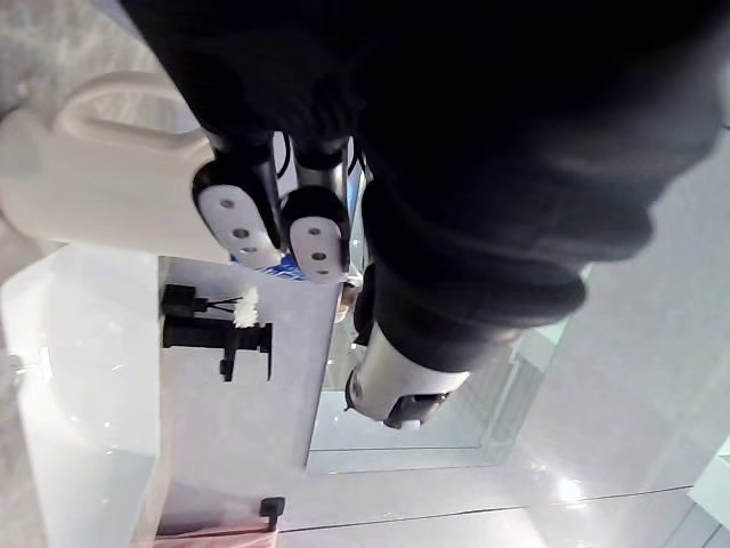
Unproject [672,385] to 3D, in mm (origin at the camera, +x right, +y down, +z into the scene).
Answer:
(1020, 330, 1165)

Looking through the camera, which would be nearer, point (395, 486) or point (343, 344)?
point (343, 344)

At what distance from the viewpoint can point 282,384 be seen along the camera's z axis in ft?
2.424

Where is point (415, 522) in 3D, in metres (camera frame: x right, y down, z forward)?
(0.132, 0.719, 1.061)

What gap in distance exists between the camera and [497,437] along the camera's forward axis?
1015 millimetres

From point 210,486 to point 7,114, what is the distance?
845 millimetres

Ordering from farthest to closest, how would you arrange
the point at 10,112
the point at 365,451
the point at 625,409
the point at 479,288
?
the point at 625,409
the point at 365,451
the point at 10,112
the point at 479,288

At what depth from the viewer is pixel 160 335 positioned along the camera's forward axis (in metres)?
0.526

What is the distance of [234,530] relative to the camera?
0.864 metres

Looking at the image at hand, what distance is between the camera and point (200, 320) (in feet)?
1.851

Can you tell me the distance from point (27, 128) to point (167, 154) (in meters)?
0.067

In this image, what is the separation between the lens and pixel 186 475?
75.9 centimetres

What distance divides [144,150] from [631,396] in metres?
1.408

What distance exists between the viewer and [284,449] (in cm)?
81.1

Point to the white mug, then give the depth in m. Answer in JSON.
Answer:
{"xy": [104, 171], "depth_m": 0.177}

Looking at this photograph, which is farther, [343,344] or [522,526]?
[522,526]

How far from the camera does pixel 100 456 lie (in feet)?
1.660

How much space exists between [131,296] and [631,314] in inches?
45.84
